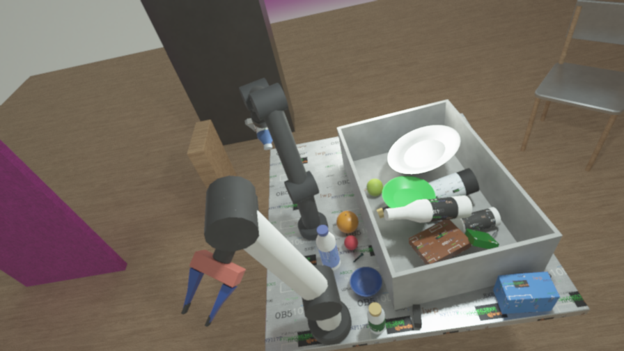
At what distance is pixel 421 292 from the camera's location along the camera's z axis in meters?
0.896

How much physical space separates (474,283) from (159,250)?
6.937 feet

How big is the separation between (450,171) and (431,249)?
1.256ft

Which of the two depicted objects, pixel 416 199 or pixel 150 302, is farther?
pixel 150 302

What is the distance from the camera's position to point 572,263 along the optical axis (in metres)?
1.851

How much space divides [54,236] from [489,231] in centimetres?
226.4

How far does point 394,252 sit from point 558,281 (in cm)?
41.4

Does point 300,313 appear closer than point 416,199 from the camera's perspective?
Yes

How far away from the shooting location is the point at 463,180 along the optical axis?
104.5 centimetres

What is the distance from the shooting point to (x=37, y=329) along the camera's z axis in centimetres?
216.6

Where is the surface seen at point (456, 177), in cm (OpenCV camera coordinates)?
(42.7, 0.5, 105.6)

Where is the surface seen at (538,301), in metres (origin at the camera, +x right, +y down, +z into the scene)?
(0.529, 0.295, 0.834)

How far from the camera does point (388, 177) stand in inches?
50.03

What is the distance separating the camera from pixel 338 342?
2.958ft

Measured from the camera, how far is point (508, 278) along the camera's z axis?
34.12 inches

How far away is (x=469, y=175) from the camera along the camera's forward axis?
3.425ft

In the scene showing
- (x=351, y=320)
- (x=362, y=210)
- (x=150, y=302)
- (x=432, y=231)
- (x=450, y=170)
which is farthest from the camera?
(x=150, y=302)
